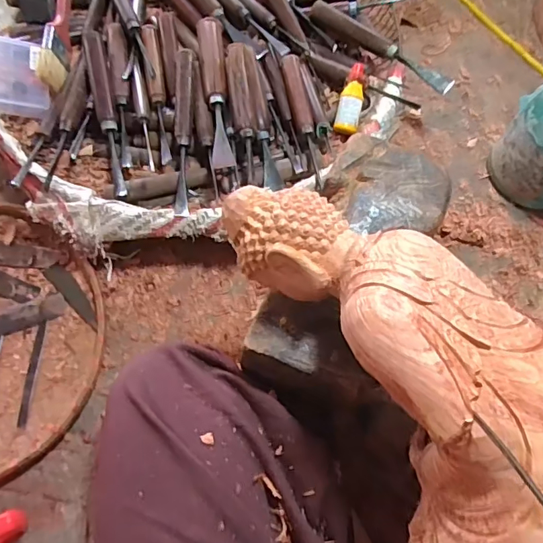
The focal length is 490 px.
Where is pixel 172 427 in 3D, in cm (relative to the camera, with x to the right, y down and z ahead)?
(-7.0, 11.1, 34.7)

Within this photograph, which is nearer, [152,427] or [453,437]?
[453,437]

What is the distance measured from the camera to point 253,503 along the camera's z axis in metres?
0.336

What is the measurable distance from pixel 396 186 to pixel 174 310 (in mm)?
261

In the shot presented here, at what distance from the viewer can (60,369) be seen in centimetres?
49.0

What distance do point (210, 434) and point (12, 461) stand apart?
22.8 cm

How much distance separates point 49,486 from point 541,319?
0.523m

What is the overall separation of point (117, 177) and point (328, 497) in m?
0.349

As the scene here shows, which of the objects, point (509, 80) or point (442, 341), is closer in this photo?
point (442, 341)

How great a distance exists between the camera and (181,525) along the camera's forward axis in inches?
12.66

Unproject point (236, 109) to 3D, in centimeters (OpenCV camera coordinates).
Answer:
(-3.5, -16.2, 48.9)

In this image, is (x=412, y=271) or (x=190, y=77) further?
(x=190, y=77)

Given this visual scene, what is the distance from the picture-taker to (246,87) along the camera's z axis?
49.6cm

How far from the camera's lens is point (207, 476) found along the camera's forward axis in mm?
333

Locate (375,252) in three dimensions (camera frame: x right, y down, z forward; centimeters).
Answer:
(6.2, -1.1, 29.1)

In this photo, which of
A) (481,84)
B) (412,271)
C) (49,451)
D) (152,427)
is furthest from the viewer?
(481,84)

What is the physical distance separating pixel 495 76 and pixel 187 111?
16.25 inches

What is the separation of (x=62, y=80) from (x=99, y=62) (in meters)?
0.050

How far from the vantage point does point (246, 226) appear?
0.317 metres

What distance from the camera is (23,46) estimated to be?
53.0 cm

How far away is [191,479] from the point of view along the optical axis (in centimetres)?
33.2

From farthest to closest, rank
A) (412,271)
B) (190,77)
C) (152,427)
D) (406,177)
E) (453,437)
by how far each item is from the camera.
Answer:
1. (190,77)
2. (406,177)
3. (152,427)
4. (412,271)
5. (453,437)

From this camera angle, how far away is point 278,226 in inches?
11.89
